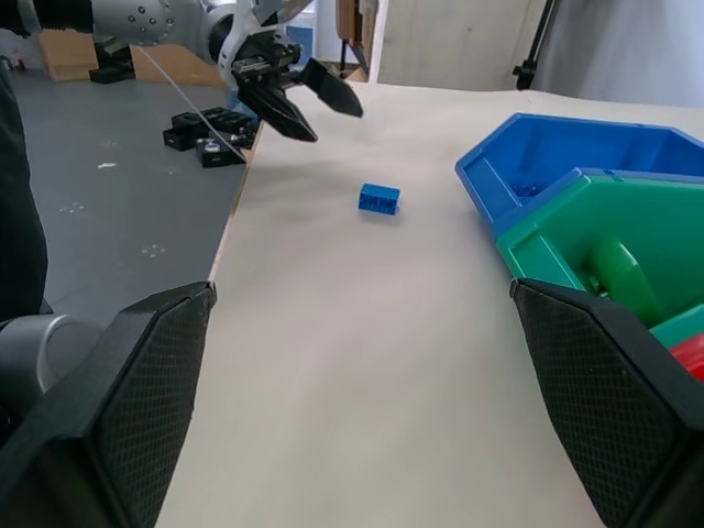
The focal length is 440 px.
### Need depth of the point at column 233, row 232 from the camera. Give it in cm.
Approximately 31.3 centimeters.

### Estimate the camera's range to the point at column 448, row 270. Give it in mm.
Estimated at 297 millimeters.

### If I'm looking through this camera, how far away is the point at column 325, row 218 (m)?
The depth is 0.343 meters.

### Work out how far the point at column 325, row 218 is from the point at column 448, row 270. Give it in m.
Around 0.106 meters.

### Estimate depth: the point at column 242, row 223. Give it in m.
Around 0.325 meters.

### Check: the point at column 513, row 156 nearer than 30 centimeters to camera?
no

